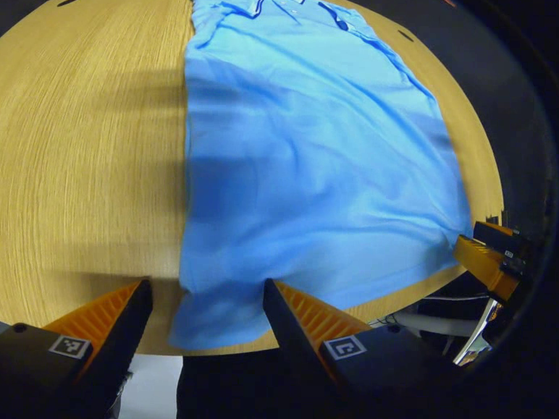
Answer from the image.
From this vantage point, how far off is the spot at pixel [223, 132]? roughly 15.7 centimeters
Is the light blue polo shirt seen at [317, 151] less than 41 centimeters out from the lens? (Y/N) Y
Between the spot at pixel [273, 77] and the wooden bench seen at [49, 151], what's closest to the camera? the wooden bench seen at [49, 151]
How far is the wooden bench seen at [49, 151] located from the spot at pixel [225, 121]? roughly 15.0 centimeters
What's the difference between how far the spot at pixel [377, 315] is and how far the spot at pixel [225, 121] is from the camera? roughly 3.9 centimeters
